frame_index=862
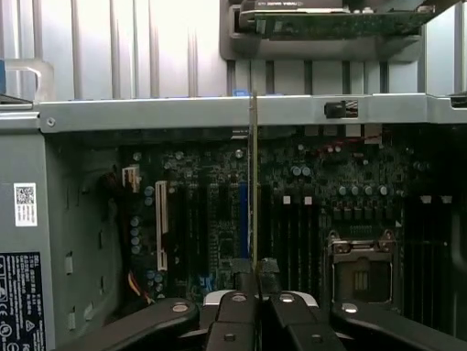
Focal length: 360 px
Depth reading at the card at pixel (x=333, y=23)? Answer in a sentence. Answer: Seen from the camera, the card at pixel (x=333, y=23) lies at a depth of 302 mm.
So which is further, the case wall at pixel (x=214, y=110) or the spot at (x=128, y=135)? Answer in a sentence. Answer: Out of the case wall at pixel (x=214, y=110) and the spot at (x=128, y=135), the one further from the camera is the spot at (x=128, y=135).
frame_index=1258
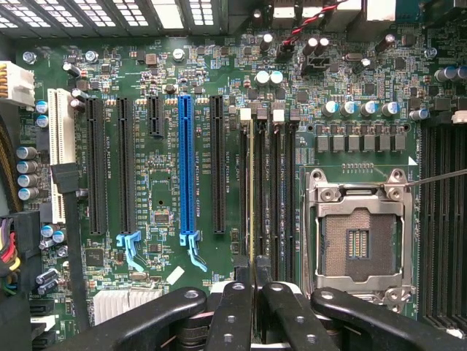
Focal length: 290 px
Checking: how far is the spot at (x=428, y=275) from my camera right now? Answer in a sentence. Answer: Relative to the camera, the spot at (x=428, y=275) sits at a depth of 199 mm.
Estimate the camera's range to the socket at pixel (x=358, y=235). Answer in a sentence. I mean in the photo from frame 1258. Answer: The estimated depth of the socket at pixel (x=358, y=235) from the camera is 196 mm.
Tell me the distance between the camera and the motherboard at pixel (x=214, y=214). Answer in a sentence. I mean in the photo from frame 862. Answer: The camera depth at the motherboard at pixel (x=214, y=214) is 362 mm.
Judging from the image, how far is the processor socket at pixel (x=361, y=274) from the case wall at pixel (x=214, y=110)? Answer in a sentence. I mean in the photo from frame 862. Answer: distance from the processor socket at pixel (x=361, y=274) to the case wall at pixel (x=214, y=110) is roughly 253 mm
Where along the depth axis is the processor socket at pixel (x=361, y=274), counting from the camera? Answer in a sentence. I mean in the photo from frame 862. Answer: The photo places the processor socket at pixel (x=361, y=274) at a depth of 365 mm.
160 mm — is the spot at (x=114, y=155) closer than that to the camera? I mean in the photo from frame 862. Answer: nope
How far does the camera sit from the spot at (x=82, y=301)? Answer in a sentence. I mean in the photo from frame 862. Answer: The distance between the lens and the spot at (x=82, y=301) is 264 mm.
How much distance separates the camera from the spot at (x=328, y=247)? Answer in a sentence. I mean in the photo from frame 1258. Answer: The spot at (x=328, y=247) lies at roughly 196 mm from the camera.
